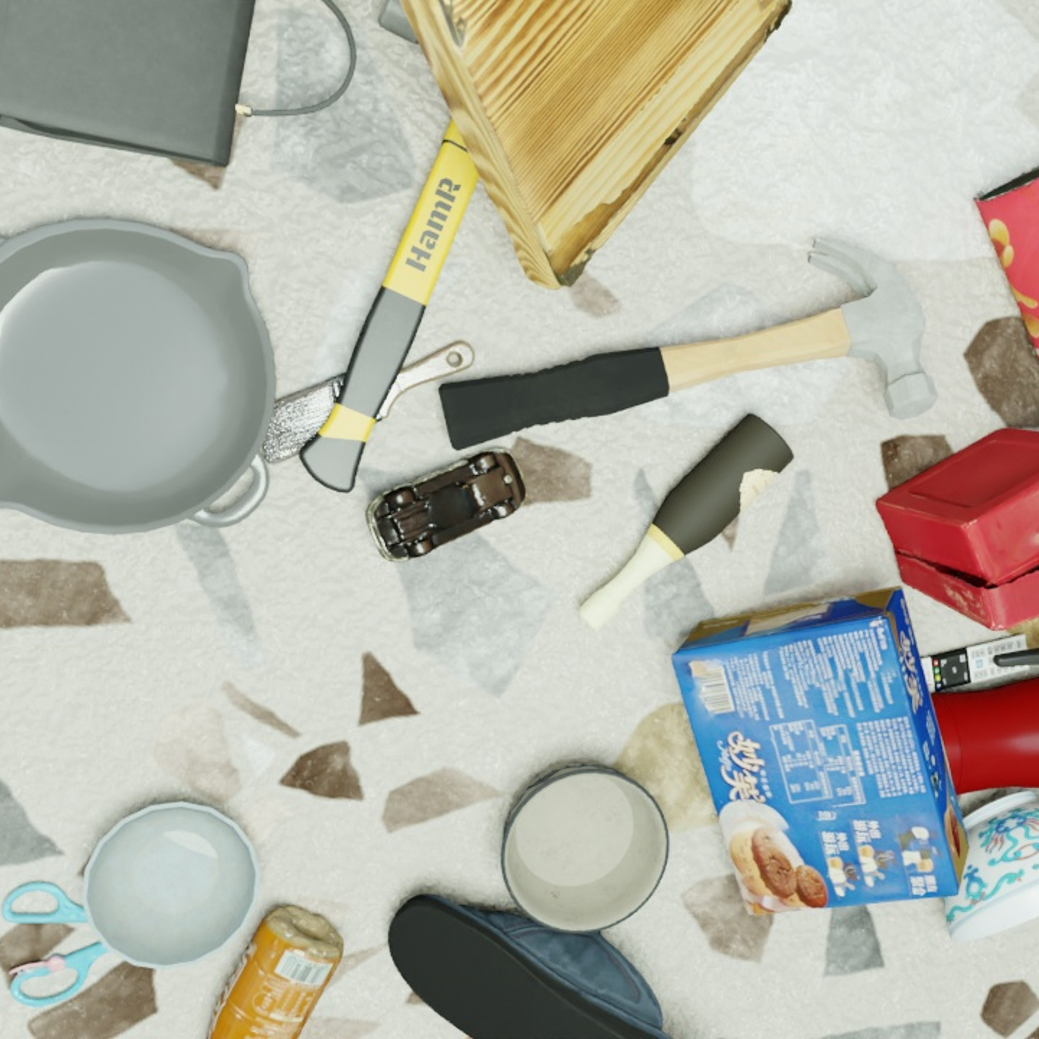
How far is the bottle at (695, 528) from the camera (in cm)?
91.6
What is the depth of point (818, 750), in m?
0.883
